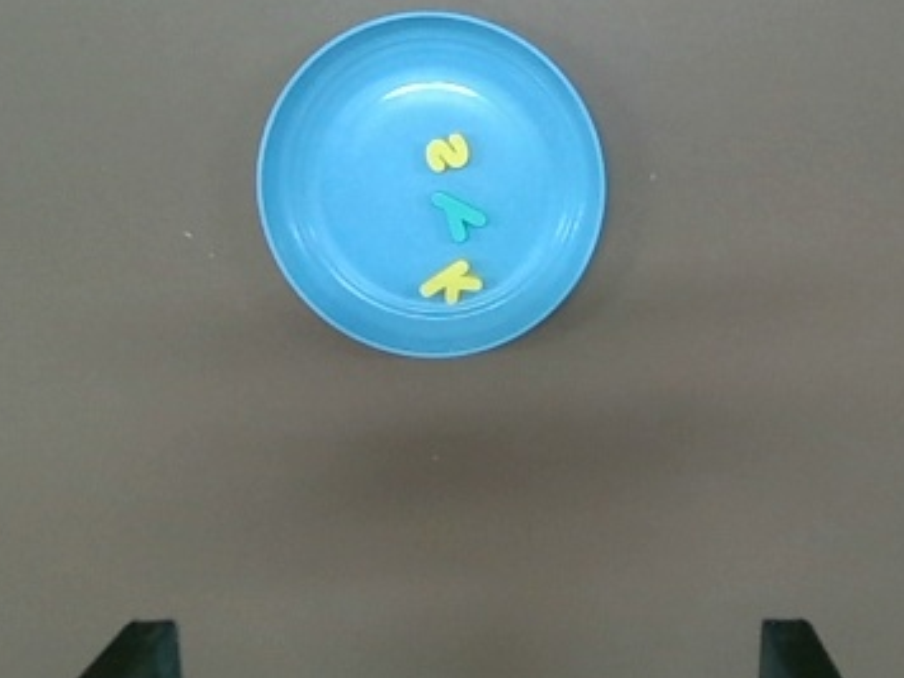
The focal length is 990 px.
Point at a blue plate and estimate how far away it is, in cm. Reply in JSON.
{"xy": [430, 156], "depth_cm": 57.0}
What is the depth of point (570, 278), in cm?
57.5
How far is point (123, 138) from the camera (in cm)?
57.3
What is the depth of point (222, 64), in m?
0.567
